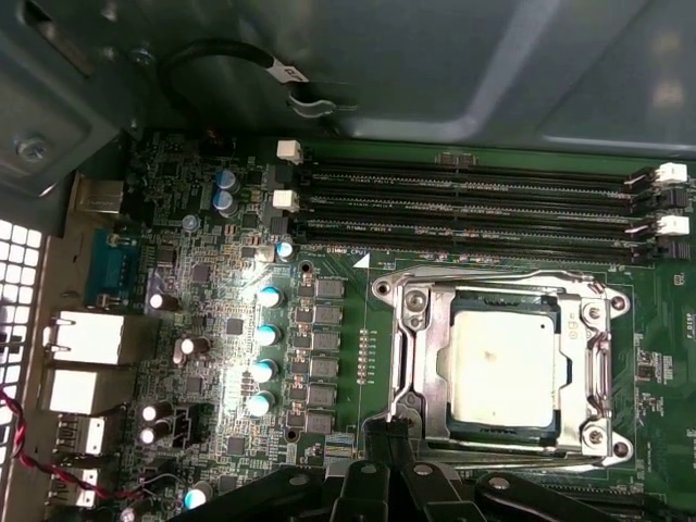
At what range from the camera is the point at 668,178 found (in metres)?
0.16

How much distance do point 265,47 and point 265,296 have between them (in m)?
0.09

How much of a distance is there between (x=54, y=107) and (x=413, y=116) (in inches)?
4.79

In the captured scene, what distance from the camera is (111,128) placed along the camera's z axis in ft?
0.44

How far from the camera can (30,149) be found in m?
0.12

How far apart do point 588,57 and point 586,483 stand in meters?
0.15

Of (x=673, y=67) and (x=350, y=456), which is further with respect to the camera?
(x=350, y=456)

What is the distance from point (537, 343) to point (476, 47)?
10.6 cm

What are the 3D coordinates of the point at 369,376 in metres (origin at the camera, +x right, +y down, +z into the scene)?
(0.009, 0.042, 0.170)

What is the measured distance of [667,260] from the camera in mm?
174

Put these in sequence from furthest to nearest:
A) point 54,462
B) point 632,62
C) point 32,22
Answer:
1. point 54,462
2. point 632,62
3. point 32,22

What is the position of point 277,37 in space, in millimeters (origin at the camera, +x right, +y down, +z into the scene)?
(-21, -71, 131)

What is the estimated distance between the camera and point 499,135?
17.4 centimetres

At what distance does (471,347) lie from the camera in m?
0.16

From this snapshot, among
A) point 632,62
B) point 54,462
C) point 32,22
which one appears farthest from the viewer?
point 54,462

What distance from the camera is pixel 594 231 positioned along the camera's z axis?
6.84 inches

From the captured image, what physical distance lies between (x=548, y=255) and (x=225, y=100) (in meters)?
0.14

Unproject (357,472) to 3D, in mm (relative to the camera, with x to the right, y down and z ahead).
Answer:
(3, 51, 108)

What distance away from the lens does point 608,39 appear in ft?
0.38

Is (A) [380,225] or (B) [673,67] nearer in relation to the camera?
(B) [673,67]

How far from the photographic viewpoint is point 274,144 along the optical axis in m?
0.19

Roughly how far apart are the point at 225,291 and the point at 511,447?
12.6cm

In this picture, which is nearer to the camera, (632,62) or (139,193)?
(632,62)
